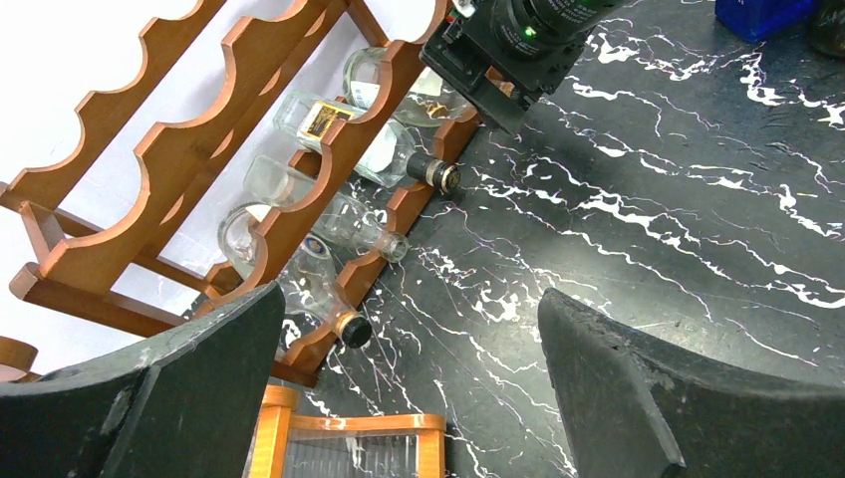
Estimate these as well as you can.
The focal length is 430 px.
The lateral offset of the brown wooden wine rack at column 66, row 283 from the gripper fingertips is 21.1 cm to the left.
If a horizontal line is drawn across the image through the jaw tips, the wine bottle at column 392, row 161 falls above it.
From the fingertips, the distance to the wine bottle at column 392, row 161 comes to 35.2 cm.
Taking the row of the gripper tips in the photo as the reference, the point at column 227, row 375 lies below it.
